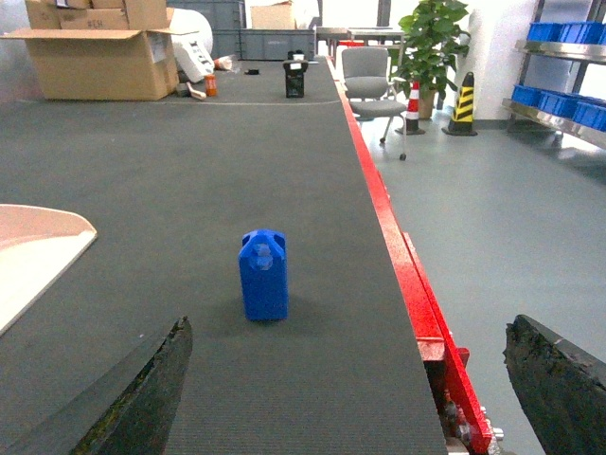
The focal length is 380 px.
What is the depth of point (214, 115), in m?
1.279
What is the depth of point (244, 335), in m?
0.391
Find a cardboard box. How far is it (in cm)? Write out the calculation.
Location: (74, 19)
Edge pixels: (60, 19), (127, 19)
Apparent span = 127 - 60 = 67 px
Physical span ≈ 25.3 cm
Distance from the camera = focal length · physical span / apparent span = 380 · 25.3 / 67 = 143.5 cm
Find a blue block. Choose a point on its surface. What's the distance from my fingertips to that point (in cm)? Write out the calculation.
Where the fingertips would meet: at (342, 321), depth ≈ 10.1 cm
Blue block: at (261, 256), depth ≈ 37.5 cm
Ahead = object depth - fingertip depth = 37.5 - 10.1 = 27.4 cm
Right of the fingertips ≈ -5.6 cm
Down from the fingertips ≈ -0.2 cm
Distance = √(ahead² + right² + down²) = √(27.4² + (-5.6)² + (-0.2)²) = 28.0 cm
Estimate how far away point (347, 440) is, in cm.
29.6
